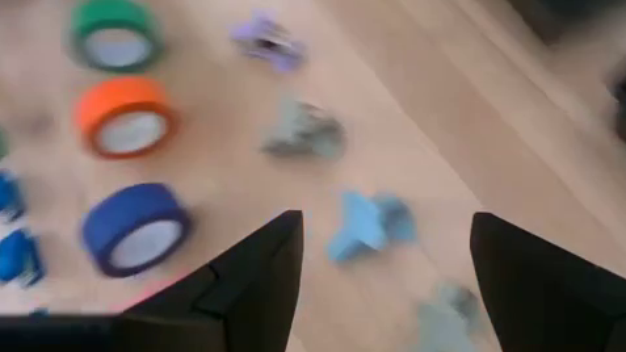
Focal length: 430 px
Question: What's the distance from my viewpoint to the surface at x=446, y=335 (cm)?
Answer: about 20.8 cm

Question: What is the distance between the camera and the surface at x=68, y=132 (cm)?
Answer: about 36.6 cm

Question: Which sits in front relative to the camera, the surface at x=143, y=283 or the surface at x=214, y=36?
Answer: the surface at x=143, y=283

Question: Give the 3D distance separating the surface at x=446, y=335 and the surface at x=290, y=159. Answer in cm.
Answer: about 15.5 cm

Question: Quick one: depth of the surface at x=399, y=68 (cm)?
Answer: about 30.3 cm

Question: Depth of the surface at x=290, y=159 from the viewer (cm)?
Answer: about 30.3 cm

